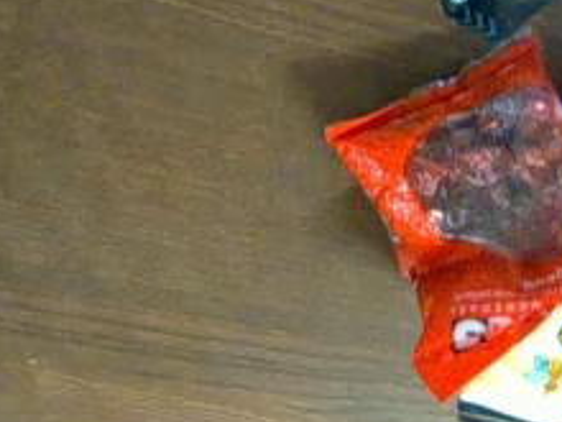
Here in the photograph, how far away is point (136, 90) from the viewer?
386 millimetres

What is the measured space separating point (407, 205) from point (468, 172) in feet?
0.097

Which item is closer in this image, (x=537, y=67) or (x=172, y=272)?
(x=537, y=67)

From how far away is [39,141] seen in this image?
38.7 cm

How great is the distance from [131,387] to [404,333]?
132 mm

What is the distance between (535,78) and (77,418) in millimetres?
262

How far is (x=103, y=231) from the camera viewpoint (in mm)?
393

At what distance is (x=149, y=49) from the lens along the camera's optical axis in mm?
384

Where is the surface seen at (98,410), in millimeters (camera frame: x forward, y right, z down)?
(402, -86, 93)

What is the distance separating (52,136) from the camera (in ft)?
1.269

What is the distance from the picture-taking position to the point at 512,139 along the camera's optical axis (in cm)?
35.7

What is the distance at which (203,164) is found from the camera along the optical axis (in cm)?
39.1

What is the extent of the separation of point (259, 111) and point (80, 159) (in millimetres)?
87

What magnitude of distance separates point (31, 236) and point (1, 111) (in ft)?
0.198

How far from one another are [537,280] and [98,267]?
0.646ft

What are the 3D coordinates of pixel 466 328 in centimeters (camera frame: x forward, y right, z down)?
(34.3, 7.5, 4.7)

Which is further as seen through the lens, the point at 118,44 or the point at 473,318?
the point at 118,44

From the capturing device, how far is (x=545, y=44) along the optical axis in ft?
1.284

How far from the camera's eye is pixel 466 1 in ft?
1.241

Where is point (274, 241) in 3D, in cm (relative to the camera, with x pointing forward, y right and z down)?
(39.7, -0.3, 1.4)
